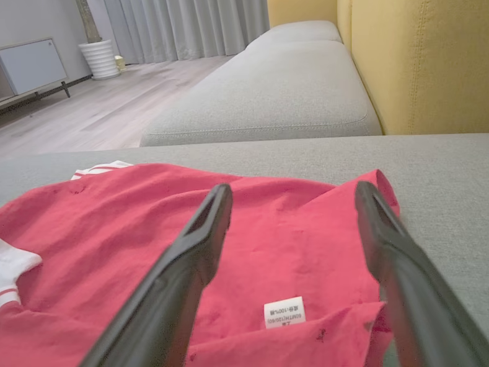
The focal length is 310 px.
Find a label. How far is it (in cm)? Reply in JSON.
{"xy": [284, 312], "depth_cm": 19.7}
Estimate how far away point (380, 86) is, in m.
0.718
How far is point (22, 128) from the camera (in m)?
1.983
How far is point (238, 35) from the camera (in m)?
3.650
